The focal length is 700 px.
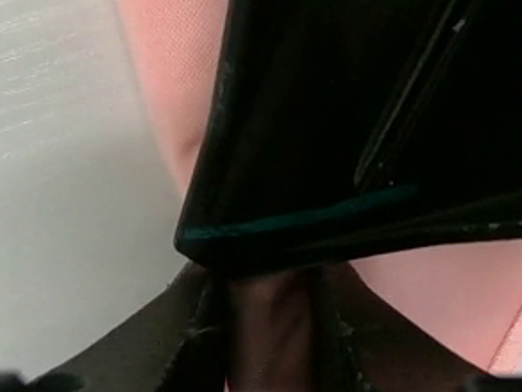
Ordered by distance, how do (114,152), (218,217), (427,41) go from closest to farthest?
(427,41) < (218,217) < (114,152)

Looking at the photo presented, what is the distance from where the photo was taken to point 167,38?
5.15 inches

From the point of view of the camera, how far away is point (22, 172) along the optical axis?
0.448ft

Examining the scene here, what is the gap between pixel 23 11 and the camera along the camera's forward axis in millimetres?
129

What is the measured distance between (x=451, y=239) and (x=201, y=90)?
0.06m

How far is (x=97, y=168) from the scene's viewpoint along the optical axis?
142mm

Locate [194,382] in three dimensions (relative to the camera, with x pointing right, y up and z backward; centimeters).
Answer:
(-0.9, -2.5, -9.5)

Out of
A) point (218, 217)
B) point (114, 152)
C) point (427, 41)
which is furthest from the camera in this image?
point (114, 152)

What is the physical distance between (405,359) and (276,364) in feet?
0.17

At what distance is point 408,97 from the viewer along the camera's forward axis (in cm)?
8.6

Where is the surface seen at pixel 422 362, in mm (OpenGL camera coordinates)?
(20, -20, -86)

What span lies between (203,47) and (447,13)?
0.06 meters

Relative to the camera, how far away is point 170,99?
13.7 centimetres

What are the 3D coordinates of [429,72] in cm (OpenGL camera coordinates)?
(2.0, 1.5, -8.3)

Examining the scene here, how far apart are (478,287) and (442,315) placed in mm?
12

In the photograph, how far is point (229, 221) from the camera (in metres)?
0.11

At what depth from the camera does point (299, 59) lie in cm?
8.8

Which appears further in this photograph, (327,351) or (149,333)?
(327,351)

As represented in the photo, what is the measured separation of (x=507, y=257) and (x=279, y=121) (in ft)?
0.36

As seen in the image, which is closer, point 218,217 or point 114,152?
point 218,217

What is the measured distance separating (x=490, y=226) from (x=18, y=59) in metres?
0.09

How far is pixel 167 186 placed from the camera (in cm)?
14.8

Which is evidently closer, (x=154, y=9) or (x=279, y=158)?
(x=279, y=158)
